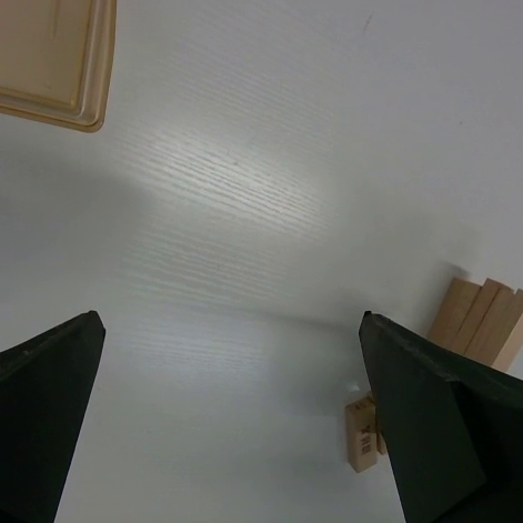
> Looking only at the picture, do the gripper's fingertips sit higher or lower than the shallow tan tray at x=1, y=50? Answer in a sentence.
The gripper's fingertips are lower in the picture.
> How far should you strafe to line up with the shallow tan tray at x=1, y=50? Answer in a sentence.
I need to move sideways to line up with the shallow tan tray at x=1, y=50, and the move is 5 inches to the left.
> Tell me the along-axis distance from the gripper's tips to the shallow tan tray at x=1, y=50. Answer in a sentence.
Along the tool axis, the shallow tan tray at x=1, y=50 sits beyond the tool tip by 6 inches.
